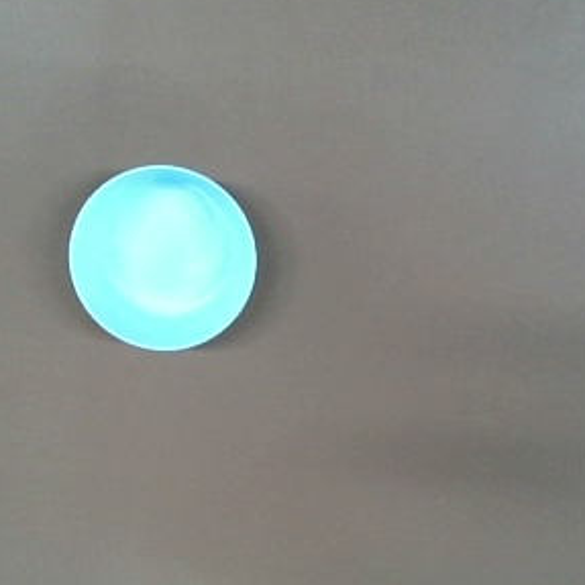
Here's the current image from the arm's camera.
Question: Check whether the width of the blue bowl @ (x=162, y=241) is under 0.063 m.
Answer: No.

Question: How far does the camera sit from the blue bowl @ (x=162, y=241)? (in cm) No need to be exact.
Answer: 54 cm.

